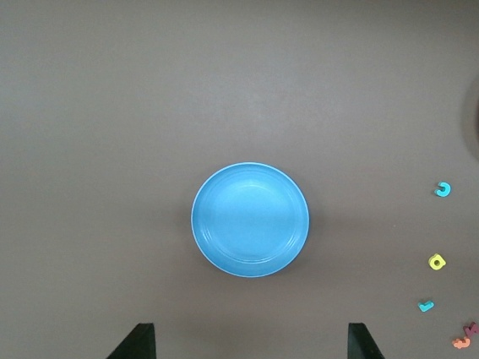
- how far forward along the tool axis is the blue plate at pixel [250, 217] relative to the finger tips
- approximately 40.8 centimetres
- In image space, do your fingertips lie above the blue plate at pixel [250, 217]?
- no
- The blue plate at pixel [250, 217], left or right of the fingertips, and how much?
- 3.0 centimetres to the left
